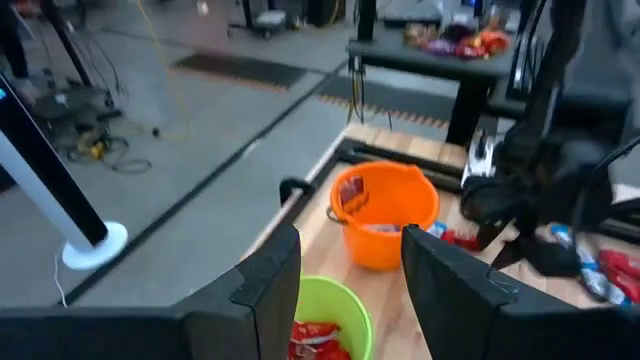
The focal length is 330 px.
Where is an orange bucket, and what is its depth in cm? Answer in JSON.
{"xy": [383, 191], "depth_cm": 59.3}
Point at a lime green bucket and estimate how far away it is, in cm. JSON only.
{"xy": [330, 304], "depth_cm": 43.5}
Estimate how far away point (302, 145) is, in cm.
229.6
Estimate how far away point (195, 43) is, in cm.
404.6
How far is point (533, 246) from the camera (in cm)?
39.2
